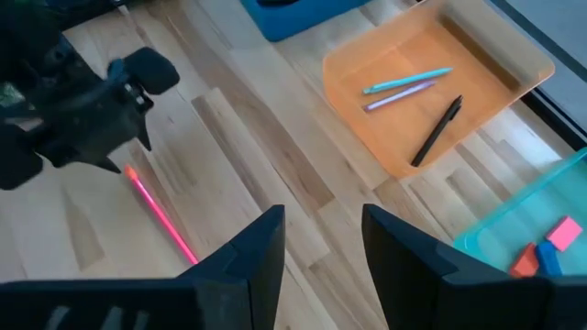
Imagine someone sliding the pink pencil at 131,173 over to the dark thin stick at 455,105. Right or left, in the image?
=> right
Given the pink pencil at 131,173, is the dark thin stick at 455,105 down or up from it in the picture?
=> up
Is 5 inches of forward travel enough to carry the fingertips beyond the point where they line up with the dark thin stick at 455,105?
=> nope
